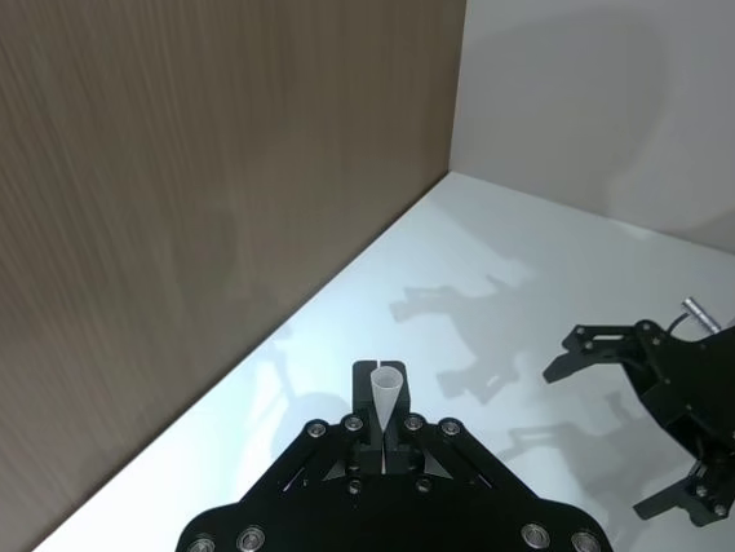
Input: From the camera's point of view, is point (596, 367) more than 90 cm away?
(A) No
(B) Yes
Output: A
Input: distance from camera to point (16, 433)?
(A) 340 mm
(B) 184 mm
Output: A
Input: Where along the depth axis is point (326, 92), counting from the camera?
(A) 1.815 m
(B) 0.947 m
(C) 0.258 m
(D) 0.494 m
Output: D
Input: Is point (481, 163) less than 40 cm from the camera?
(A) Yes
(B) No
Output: B
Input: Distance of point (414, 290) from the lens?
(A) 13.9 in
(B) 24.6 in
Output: B
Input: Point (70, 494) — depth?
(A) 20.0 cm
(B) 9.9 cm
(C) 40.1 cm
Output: C
